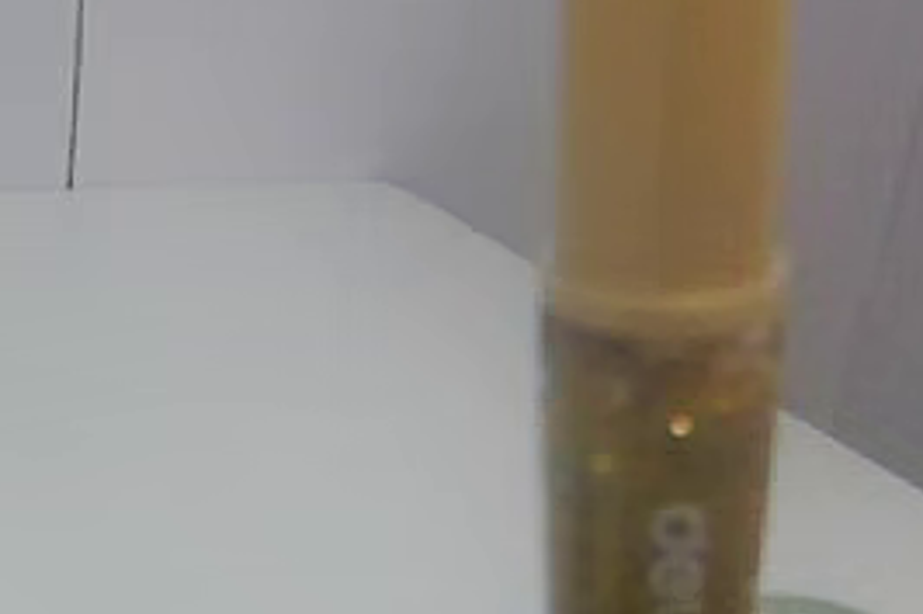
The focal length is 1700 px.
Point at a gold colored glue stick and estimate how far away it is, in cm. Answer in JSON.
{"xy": [671, 286], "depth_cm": 9.0}
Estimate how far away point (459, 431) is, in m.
0.806
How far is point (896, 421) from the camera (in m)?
1.517
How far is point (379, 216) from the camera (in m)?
1.086
